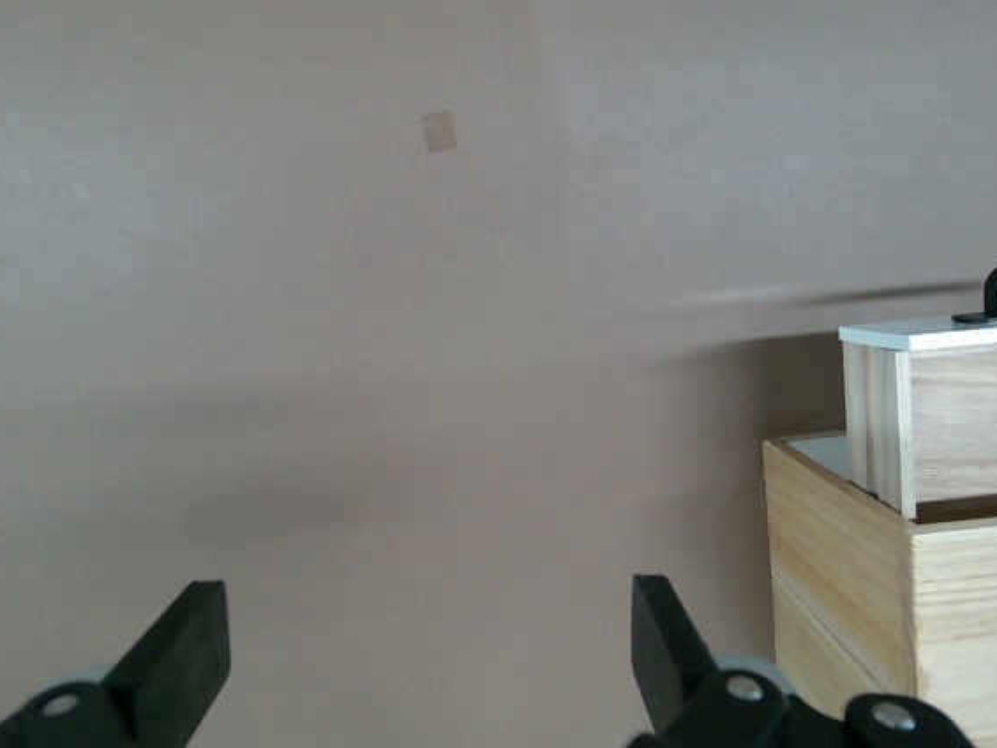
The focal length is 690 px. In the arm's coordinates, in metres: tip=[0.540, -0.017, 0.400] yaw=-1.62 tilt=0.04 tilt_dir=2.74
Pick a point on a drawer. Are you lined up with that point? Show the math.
Drawer: pixel (948, 413)
Going straight down, the gripper lands at: (471, 347)
Offset right in the image ≈ 0.314 m
Offset up in the image ≈ -0.032 m
Image right, in the arm's axes = (cos(yaw), sin(yaw)) = (cos(-1.62), sin(-1.62)) = (-0.049, -0.999)
Image up, in the arm's axes = (-sin(yaw), cos(yaw)) = (0.999, -0.049)
Move = offset right * image right + offset up * image up = 0.314 * (-0.049, -0.999) + (-0.032) * (0.999, -0.049) = (-0.047, -0.312) m
New position = tip + move = (0.540, -0.017) + (-0.047, -0.312) = (0.493, -0.329) m
Distance to move = sqrt((-0.047)^2 + (-0.312)^2) = 0.316 m
Lined up (within 0.02 m)? 0.316 >= 0.02, so no
